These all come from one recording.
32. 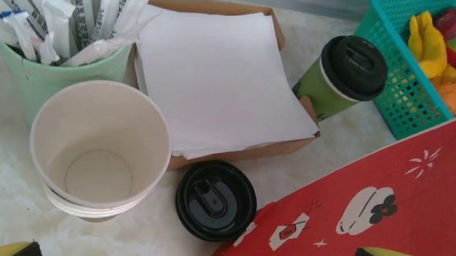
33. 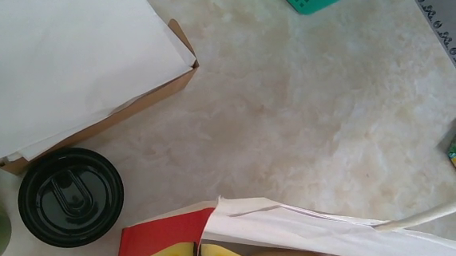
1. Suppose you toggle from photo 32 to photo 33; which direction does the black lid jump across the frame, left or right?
left
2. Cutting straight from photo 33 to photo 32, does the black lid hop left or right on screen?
right
